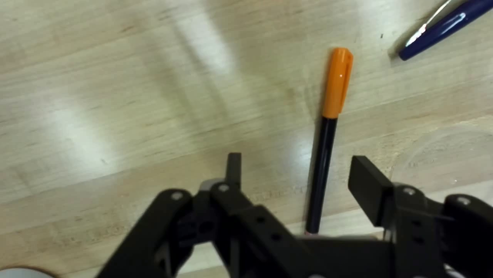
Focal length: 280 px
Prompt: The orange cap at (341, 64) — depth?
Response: 0.164 metres

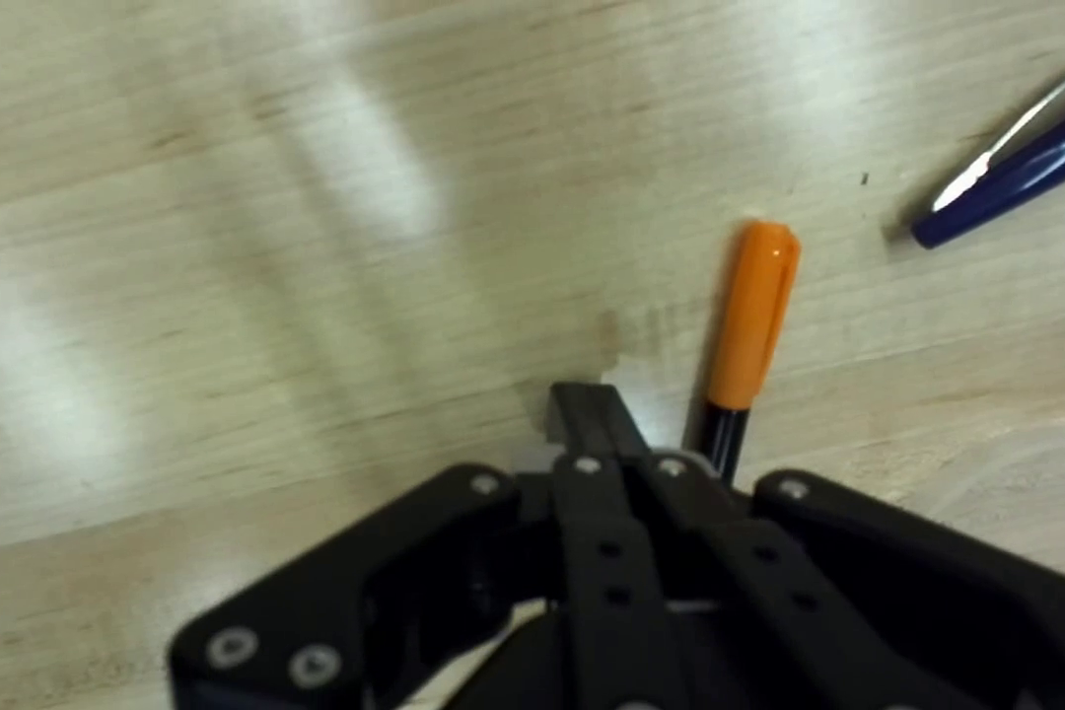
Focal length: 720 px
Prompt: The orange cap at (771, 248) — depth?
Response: 0.153 metres

